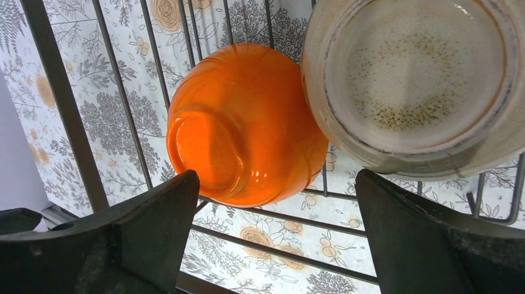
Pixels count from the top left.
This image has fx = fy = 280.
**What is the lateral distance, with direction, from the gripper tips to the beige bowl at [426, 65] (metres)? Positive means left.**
-0.05

